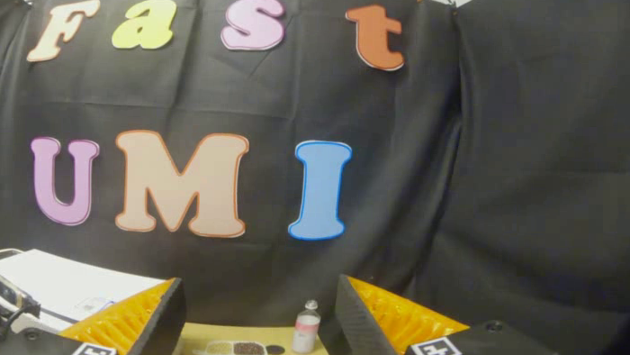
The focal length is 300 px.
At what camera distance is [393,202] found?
0.84 meters

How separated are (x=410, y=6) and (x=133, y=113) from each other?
1.06 metres

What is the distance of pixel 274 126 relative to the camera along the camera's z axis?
77.8cm

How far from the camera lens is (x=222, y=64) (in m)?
0.74

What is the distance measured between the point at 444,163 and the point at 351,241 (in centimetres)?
41.3

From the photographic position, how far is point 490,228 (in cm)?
69.5

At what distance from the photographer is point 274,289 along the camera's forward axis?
0.79m

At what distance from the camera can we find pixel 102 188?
65.6 cm

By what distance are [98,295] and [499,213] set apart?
3.210 ft

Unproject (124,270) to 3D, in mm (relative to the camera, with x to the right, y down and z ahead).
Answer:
(-542, 330, 674)

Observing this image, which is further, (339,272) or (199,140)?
(339,272)

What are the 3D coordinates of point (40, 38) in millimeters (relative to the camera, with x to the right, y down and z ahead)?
(-952, -567, 546)

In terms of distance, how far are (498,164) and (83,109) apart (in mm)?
1233

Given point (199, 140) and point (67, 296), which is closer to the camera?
point (67, 296)

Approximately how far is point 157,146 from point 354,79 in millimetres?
619

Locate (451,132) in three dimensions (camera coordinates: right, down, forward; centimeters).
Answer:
(46.8, -15.8, 88.6)

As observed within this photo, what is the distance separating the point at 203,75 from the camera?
2.395ft

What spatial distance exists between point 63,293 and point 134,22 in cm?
89.8

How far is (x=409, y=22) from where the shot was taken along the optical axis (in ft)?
2.85

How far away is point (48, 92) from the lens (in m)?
0.58

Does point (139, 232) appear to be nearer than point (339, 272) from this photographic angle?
Yes
